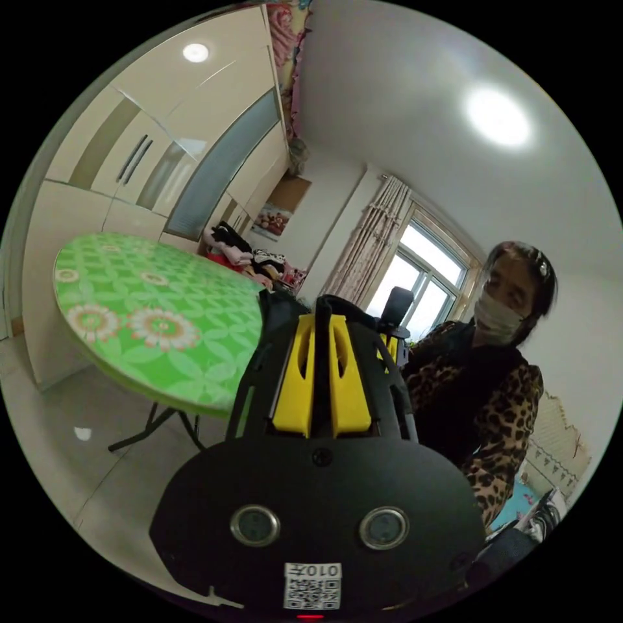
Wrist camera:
estimated 3D distance, the surface at (268, 230) to the surface at (425, 176) (m) = 2.26
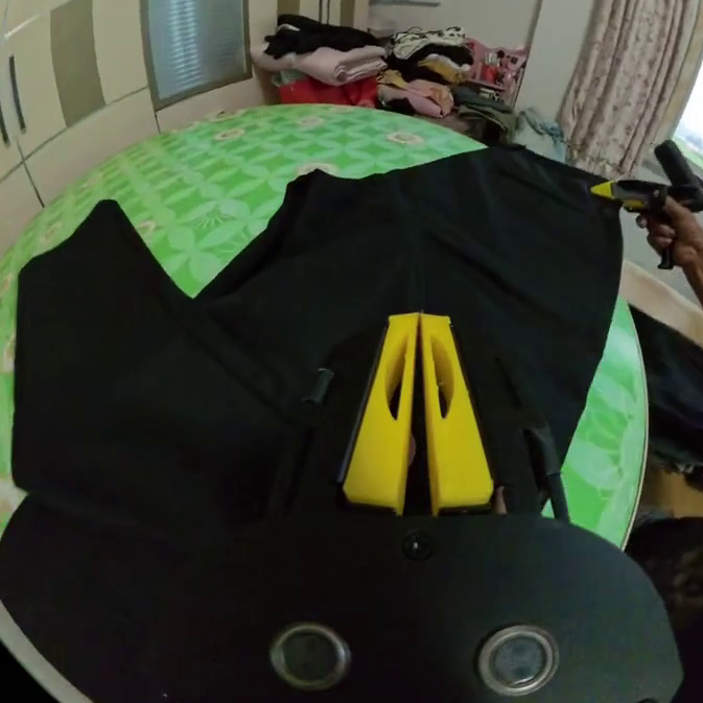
estimated 3D distance, the surface at (395, 99) to the surface at (579, 135) (m) = 0.97
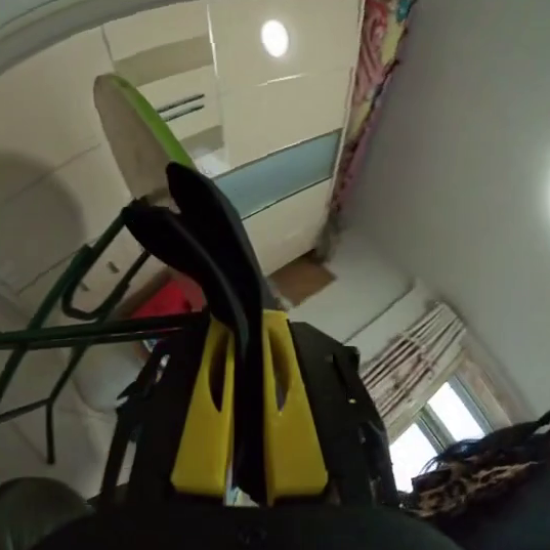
estimated 3D distance, the surface at (368, 115) to the surface at (341, 172) (m) = 0.53
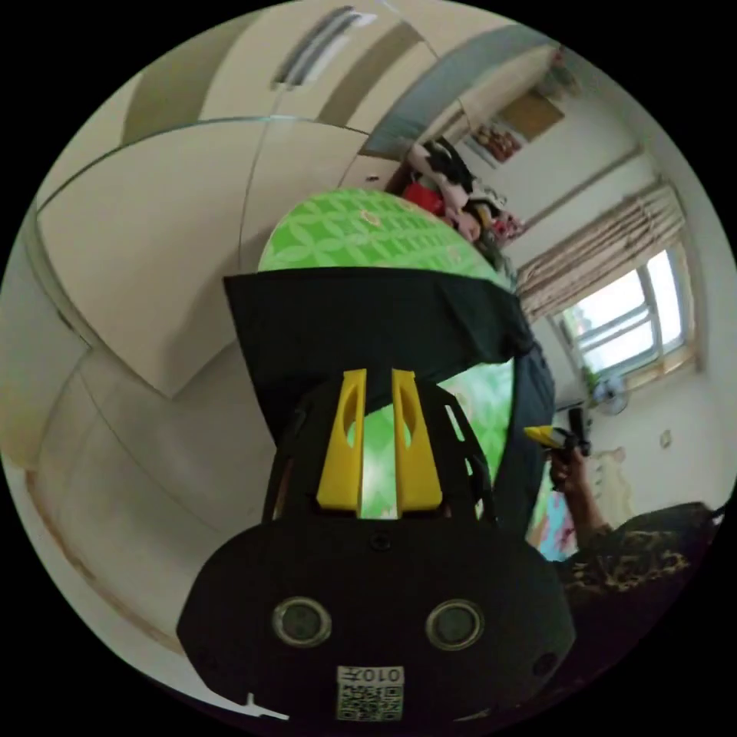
estimated 3D distance, the surface at (522, 292) to the surface at (213, 276) (m) = 2.25
